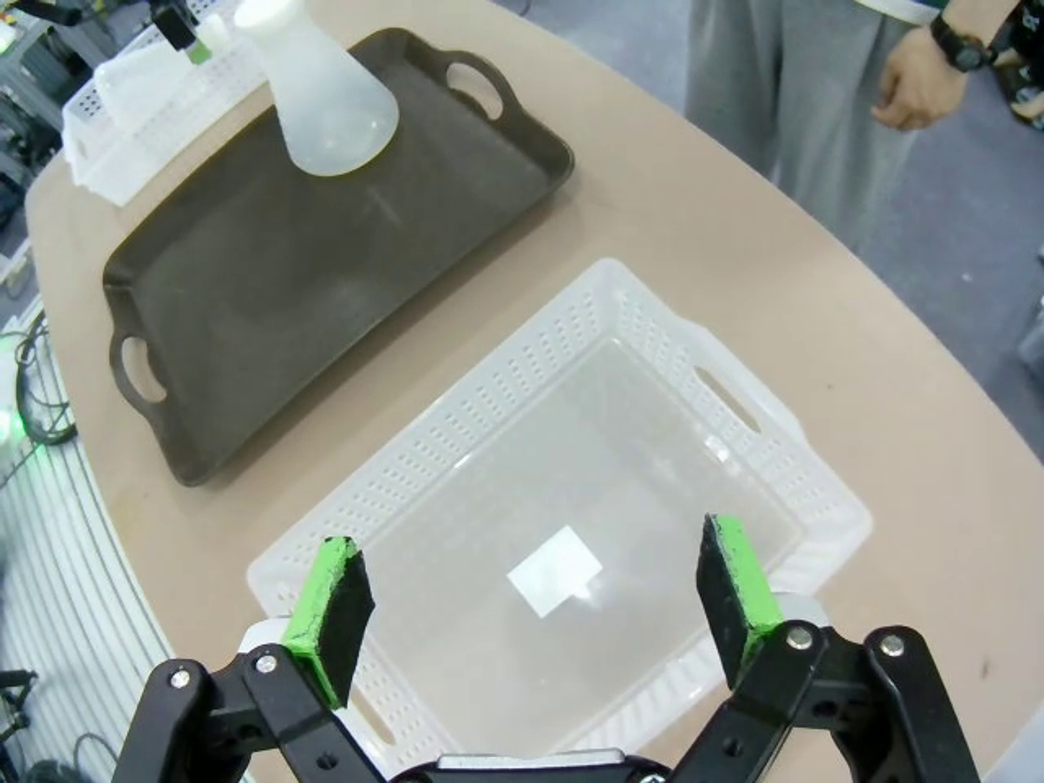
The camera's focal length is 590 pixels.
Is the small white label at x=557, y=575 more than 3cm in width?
Yes.
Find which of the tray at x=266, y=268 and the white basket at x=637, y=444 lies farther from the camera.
The tray.
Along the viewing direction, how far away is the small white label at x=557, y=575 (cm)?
36.3cm.
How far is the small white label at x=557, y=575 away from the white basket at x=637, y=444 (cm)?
9.8cm.
